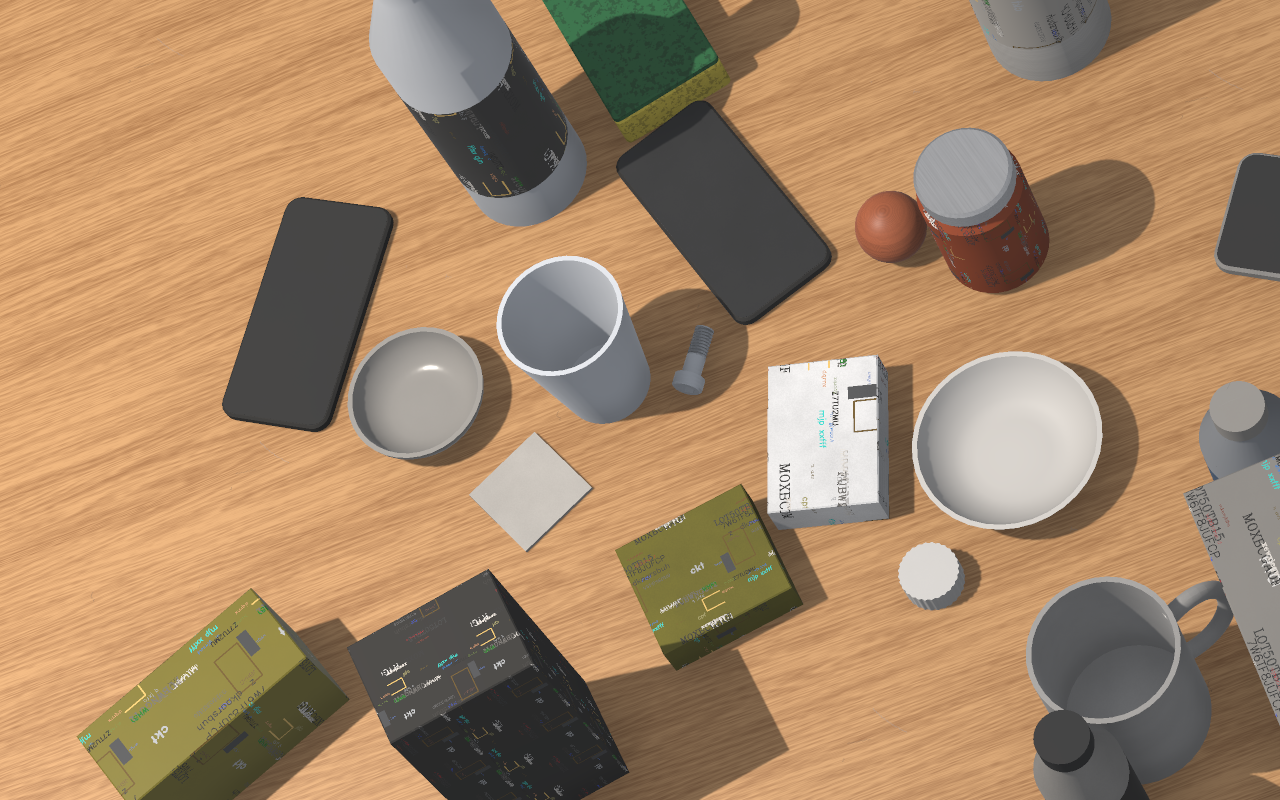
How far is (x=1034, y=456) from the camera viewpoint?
237.6 centimetres

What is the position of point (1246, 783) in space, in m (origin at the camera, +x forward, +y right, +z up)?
(2.265, 0.333, -0.211)

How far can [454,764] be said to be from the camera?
2271 millimetres

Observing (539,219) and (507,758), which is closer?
(507,758)

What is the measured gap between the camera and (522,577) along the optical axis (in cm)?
244.4

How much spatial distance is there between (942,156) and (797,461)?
19.6 cm

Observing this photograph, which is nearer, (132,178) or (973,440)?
(973,440)

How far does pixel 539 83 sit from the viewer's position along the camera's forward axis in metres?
2.47

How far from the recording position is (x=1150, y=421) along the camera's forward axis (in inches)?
93.26

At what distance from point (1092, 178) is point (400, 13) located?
425 millimetres

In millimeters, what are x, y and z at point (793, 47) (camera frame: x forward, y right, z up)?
(2539, 95, 217)

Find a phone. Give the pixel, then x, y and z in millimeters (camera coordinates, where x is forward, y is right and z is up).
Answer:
(723,212), at (2496, 51, 114)

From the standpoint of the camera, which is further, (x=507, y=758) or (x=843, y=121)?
(x=843, y=121)

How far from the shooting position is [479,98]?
2405 mm

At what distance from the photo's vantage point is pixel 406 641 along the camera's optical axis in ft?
7.36

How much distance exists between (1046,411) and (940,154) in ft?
0.53

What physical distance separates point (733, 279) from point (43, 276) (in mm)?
463

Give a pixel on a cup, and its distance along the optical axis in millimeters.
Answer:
(575, 338), 2475 millimeters

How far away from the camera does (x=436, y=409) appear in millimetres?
2502
